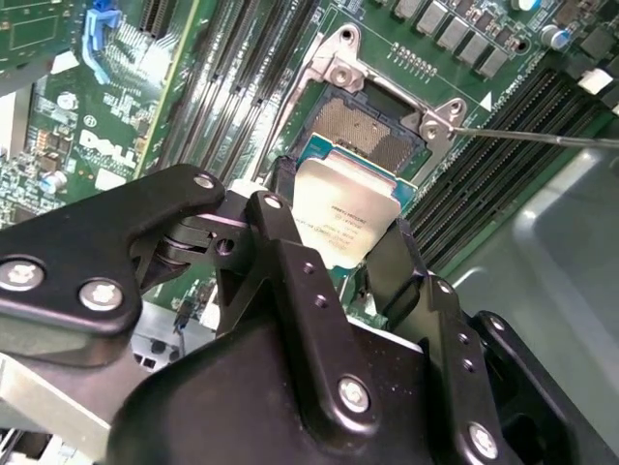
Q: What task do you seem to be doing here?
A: I seem to be placing a processor into, or removing it from, its socket on a circuit board.
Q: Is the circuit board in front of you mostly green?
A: Yes, the circuit board is mostly green.
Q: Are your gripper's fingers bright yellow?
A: No, they are black.
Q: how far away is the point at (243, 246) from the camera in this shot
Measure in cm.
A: 10.9
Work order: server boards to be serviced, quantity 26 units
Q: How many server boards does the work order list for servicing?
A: 26 units
